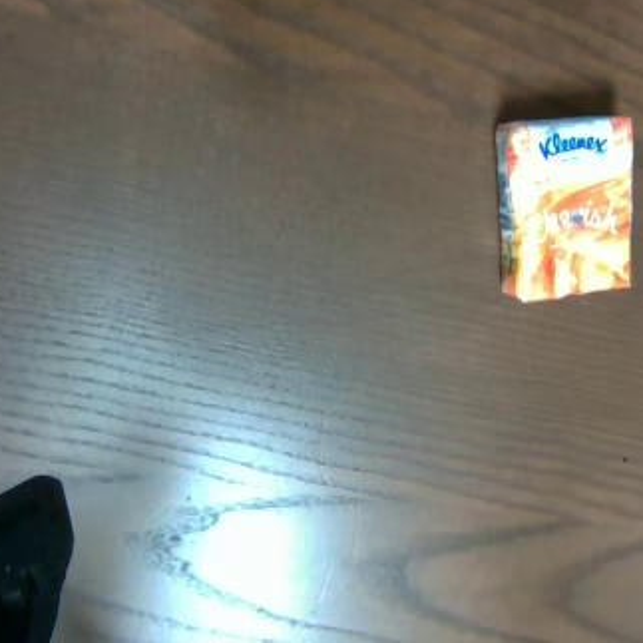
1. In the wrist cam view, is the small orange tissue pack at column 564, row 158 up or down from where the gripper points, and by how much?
0.004 metres up
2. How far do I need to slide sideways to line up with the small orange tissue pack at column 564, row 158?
0.078 metres right
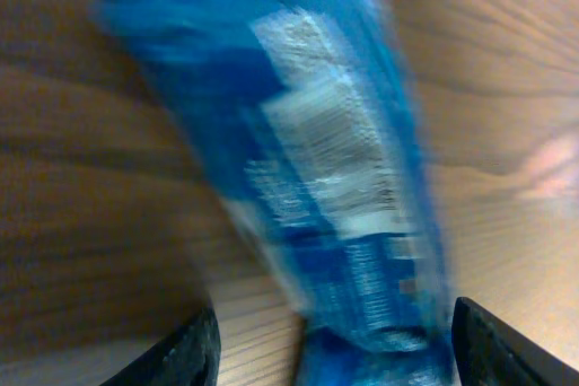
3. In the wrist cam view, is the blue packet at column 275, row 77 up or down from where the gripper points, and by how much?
0.063 metres up
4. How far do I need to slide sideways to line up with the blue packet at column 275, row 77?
0.010 metres left
